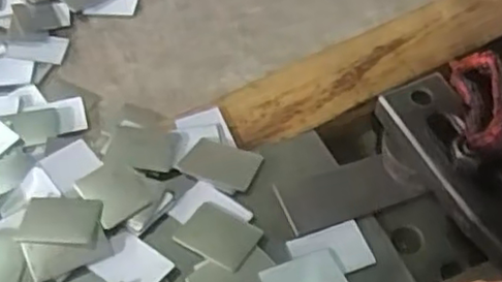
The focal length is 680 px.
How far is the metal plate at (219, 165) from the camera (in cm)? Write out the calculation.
Opposite edges: (189, 150), (254, 178)
Actual size ≈ 5.0 cm
Size in the image = √((254 − 189)² + (178 − 150)²) = 71 px
Depth = focal length × actual size ÷ size in the image = 680 × 5.0 ÷ 71 = 47.9 cm
